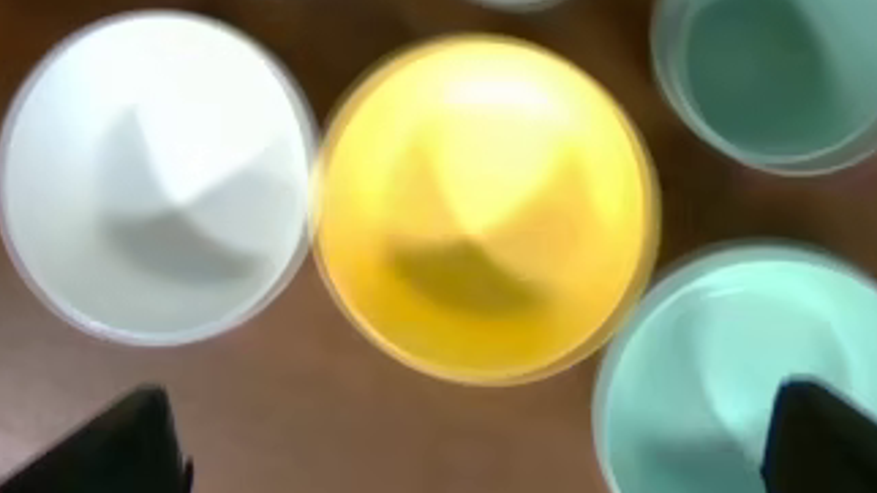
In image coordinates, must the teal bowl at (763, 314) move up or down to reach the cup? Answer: up
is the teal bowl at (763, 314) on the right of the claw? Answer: Yes.
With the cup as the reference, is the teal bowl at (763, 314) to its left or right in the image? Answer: right
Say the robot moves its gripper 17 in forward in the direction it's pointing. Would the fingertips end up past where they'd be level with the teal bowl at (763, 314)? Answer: Yes.
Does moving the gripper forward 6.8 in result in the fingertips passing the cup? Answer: No.
